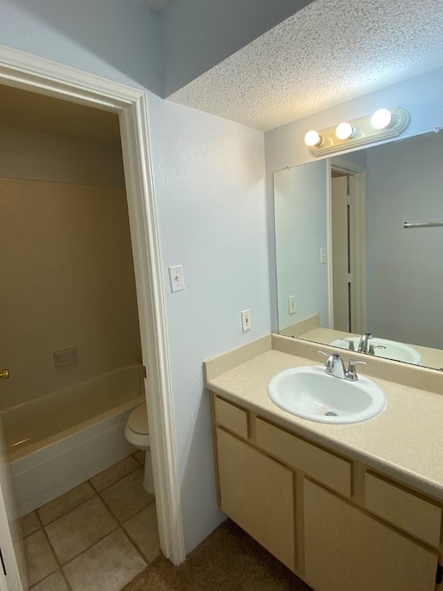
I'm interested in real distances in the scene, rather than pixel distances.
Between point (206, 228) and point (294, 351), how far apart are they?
33.4 inches

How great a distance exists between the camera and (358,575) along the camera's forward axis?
1.08 metres

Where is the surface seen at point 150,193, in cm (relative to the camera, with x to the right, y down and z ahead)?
(-28, -42, 118)

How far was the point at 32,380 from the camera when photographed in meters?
2.38

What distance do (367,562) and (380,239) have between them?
1231 mm

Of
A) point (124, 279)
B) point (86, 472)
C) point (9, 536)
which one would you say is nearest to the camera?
point (9, 536)

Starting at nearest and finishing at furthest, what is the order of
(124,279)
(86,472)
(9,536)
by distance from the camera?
(9,536) < (86,472) < (124,279)

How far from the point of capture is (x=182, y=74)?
108 cm

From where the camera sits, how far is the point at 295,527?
125cm

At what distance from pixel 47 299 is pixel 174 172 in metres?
1.71

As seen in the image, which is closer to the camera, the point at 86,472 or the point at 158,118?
the point at 158,118

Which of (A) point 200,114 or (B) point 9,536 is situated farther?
(A) point 200,114

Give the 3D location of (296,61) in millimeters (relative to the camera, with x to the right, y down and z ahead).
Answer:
(263, -819, 974)

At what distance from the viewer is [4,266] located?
216 centimetres

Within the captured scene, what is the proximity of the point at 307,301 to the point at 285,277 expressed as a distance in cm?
19

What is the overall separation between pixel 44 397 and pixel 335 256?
241cm

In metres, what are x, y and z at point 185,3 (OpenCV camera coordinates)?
(-0.13, -1.08, 1.02)

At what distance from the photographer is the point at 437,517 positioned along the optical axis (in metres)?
0.85

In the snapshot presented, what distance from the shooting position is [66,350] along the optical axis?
251cm

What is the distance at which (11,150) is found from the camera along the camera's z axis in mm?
2071

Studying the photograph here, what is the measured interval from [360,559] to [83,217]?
2.67 meters

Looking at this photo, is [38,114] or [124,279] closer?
[38,114]

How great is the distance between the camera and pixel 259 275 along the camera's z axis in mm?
1702
